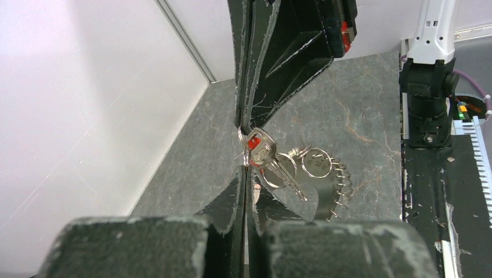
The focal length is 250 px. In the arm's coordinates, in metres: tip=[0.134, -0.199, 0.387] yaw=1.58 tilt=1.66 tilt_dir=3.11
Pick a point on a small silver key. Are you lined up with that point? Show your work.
Small silver key: pixel (259, 142)
Where the gripper would land if it went straight down: below the picture
Offset right in the picture ≈ 0.008 m
Offset up in the picture ≈ 0.022 m
Picture right, in the arm's axes = (cos(yaw), sin(yaw)) = (cos(1.58), sin(1.58)) = (-0.009, 1.000)
Picture up, in the arm's axes = (-sin(yaw), cos(yaw)) = (-1.000, -0.009)
Move = offset right × picture right + offset up × picture up = 0.008 × (-0.009, 1.000) + 0.022 × (-1.000, -0.009) = (-0.022, 0.008) m
Target = tip + move = (0.134, -0.199) + (-0.022, 0.008) = (0.112, -0.191) m
Length of the move = √((-0.022)² + 0.008²) = 0.023 m
Lined up (within 0.02 m)? 0.023 ≥ 0.02, so no
